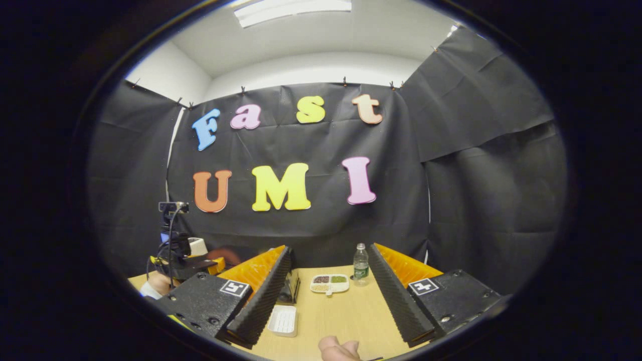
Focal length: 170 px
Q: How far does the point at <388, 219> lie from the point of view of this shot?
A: 892 mm
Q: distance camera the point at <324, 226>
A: 889 mm
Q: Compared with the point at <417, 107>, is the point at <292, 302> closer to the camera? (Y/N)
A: Y
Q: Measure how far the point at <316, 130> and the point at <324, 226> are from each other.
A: 665 mm
